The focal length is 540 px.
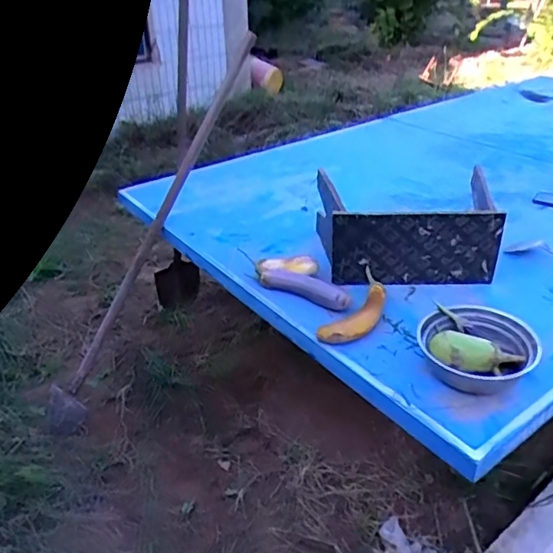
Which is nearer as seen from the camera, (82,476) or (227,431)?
(82,476)

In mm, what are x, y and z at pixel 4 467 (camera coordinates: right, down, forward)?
(-720, 505, 1426)

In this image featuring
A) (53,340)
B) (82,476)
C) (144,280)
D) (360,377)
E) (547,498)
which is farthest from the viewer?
(144,280)

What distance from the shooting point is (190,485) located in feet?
4.91

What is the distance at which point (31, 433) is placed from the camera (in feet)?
5.25

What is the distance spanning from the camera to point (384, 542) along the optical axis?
52.52 inches

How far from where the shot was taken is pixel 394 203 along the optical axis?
1641mm

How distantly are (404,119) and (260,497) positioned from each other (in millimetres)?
1534

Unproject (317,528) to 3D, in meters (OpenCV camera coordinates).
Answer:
(0.105, 0.647, 1.383)

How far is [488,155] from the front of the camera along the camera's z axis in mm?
1893

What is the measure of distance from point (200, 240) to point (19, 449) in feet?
2.62

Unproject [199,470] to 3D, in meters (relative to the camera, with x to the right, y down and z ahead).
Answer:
(-0.219, 0.553, 1.535)

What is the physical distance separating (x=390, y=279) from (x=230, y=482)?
73.0 centimetres

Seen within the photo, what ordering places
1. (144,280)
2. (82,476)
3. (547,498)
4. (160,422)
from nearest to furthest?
(547,498) < (82,476) < (160,422) < (144,280)

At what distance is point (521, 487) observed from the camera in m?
1.43

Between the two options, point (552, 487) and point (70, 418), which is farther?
point (70, 418)

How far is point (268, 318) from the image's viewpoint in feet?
4.09

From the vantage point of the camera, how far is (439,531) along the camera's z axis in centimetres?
135.7

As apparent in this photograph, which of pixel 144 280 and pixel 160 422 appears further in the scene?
pixel 144 280

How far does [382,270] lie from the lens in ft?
4.15

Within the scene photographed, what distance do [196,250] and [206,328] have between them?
0.65 metres

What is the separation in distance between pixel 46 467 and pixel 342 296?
96.5 cm

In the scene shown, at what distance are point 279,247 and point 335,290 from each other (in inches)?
12.01
